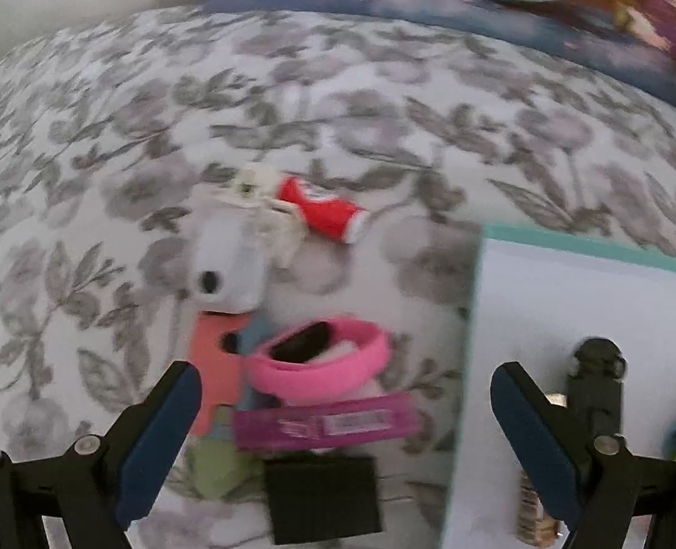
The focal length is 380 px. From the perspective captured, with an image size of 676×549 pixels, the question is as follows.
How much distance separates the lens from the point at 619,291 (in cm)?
20.1

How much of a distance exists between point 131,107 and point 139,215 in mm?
135

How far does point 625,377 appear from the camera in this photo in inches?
7.08

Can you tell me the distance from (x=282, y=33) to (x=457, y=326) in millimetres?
320

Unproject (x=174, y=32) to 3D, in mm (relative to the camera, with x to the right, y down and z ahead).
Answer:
(-192, -280, 349)

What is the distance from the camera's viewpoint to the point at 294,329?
190mm

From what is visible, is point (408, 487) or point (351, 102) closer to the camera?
point (408, 487)

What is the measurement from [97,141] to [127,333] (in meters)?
0.193

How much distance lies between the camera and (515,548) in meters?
0.150

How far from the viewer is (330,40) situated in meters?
0.314

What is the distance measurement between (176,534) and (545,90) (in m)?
0.433

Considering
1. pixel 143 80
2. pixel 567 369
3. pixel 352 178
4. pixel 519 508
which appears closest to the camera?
pixel 519 508

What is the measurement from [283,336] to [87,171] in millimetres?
235

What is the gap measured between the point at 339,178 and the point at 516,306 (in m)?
0.138

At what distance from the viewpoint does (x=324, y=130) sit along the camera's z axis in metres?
0.264

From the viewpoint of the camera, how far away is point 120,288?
22.4 cm

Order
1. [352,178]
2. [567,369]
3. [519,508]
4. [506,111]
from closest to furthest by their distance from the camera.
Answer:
[519,508], [567,369], [352,178], [506,111]

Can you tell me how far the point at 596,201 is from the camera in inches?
9.15

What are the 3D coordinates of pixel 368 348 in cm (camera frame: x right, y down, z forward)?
(1.3, 3.2, 16.5)

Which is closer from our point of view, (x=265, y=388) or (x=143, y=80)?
(x=265, y=388)

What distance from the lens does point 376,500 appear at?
15.0cm

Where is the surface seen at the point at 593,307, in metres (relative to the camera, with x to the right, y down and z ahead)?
(0.158, 0.022, 0.199)

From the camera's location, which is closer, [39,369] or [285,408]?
[285,408]
